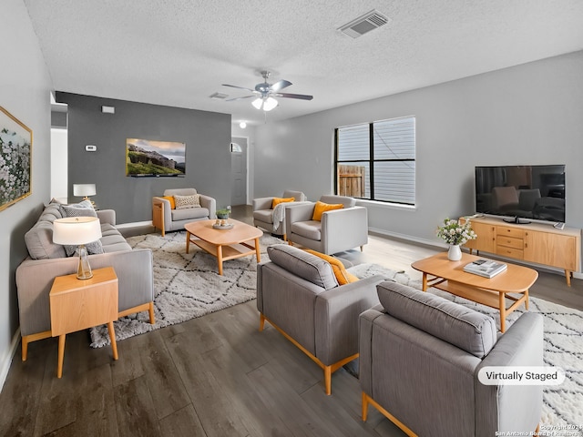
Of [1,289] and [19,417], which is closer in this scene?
[19,417]

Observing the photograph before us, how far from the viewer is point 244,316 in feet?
9.26

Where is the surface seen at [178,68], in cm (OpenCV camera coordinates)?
(-158, -210, 437)

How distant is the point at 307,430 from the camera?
161cm

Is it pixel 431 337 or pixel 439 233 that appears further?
pixel 439 233

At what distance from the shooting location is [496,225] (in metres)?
4.10

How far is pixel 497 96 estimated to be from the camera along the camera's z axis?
436 centimetres

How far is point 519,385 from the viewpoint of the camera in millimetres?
1187

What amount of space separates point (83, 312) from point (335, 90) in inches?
193

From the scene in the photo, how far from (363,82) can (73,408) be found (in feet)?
16.8

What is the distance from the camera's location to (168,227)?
5.85 metres

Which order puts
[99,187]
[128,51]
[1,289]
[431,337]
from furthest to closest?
[99,187]
[128,51]
[1,289]
[431,337]

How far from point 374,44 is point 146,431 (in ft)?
13.0

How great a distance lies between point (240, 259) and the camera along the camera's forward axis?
441 centimetres

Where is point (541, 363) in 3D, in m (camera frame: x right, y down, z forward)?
(1.18, 0.68, 1.46)

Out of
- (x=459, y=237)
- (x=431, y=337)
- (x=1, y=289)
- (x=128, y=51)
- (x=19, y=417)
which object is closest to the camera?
(x=431, y=337)

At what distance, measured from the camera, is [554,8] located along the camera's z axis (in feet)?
8.98

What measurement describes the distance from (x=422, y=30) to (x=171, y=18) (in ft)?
8.07

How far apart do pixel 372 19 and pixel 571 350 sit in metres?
3.18

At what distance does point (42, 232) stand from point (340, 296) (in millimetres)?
2236

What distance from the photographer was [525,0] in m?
2.61

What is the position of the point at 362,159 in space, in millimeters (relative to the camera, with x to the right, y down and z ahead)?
(1512, -1259, 6668)

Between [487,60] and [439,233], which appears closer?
[439,233]
